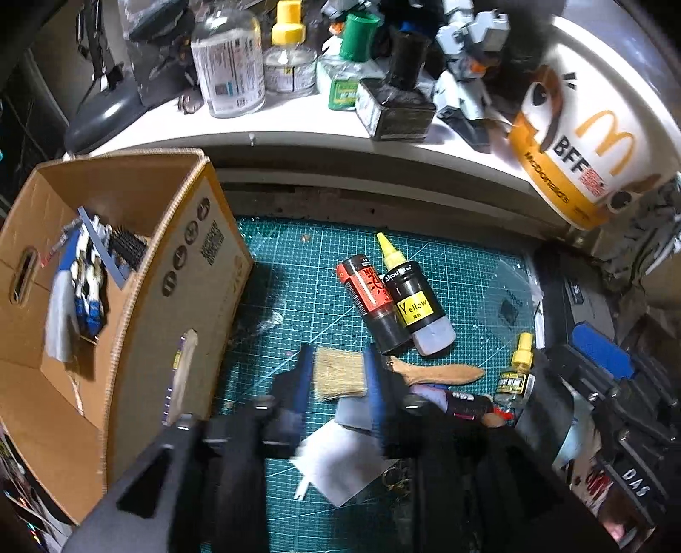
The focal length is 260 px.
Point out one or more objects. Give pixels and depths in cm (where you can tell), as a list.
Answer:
- red bottle (368, 298): 23.9 cm
- small yellow-capped bottle (517, 370): 22.4 cm
- cardboard box (128, 298)
- wooden paintbrush (341, 377): 21.3 cm
- green cutting mat (460, 272): 29.4 cm
- yellow ink bottle (411, 304): 23.7 cm

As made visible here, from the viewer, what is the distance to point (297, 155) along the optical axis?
271mm

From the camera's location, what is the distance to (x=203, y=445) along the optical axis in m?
0.061

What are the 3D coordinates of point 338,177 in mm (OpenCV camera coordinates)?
(-2, -126, 290)

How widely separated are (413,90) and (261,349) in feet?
0.832

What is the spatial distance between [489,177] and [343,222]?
17.4 centimetres

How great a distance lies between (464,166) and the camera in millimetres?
172

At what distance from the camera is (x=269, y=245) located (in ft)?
0.931

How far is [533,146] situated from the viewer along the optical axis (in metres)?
0.148

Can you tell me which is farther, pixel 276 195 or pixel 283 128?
pixel 276 195

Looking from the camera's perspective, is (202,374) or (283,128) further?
(202,374)

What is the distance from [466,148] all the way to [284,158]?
0.649 feet

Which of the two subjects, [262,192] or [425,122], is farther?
[262,192]

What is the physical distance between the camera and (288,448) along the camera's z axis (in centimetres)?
6.4

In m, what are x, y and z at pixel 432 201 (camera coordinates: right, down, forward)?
(0.116, -0.105, 0.306)

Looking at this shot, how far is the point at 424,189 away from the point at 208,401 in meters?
0.333

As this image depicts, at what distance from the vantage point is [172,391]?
14.6 cm

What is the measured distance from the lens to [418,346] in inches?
9.37
